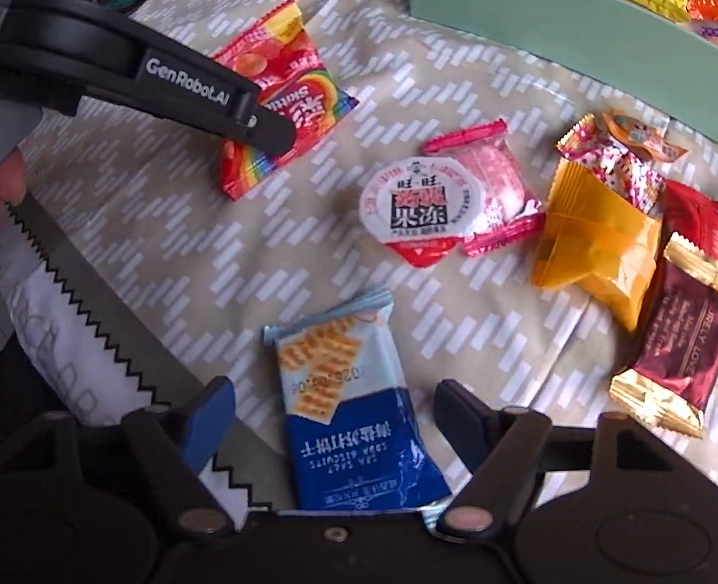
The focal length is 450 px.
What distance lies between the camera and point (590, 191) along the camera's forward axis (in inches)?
6.62

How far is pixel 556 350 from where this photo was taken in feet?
0.555

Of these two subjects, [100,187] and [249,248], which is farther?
[100,187]

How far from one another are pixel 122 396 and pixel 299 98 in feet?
0.515

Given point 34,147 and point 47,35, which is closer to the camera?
point 47,35

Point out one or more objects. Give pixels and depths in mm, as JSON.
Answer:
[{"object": "blue cracker pack", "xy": [353, 412], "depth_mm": 158}]

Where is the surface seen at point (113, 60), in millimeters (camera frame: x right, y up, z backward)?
(-59, 56, -88)

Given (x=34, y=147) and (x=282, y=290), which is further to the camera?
(x=34, y=147)

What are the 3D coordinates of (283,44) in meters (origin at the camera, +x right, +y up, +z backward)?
(-0.033, 0.113, -0.184)

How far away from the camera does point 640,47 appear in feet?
0.601

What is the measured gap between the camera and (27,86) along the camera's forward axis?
9.4 centimetres

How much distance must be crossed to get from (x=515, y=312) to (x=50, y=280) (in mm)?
240

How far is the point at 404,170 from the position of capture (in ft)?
0.604

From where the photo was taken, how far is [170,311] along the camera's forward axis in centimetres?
19.7

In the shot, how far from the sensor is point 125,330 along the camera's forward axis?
0.640ft

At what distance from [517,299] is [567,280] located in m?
0.023

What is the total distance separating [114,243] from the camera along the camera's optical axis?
219mm

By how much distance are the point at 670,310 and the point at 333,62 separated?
231mm
